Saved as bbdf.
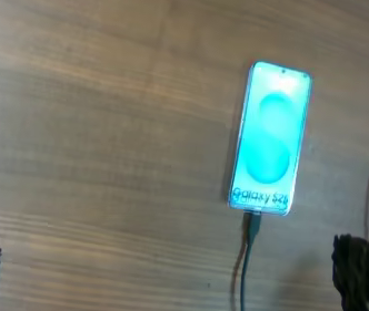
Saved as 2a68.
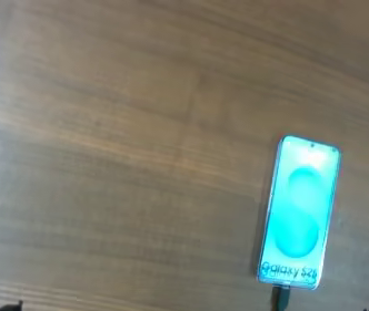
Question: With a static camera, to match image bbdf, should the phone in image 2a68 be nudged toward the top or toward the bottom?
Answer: Toward the top.

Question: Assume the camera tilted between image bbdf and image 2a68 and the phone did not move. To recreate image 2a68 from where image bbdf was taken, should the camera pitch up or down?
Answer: Up.

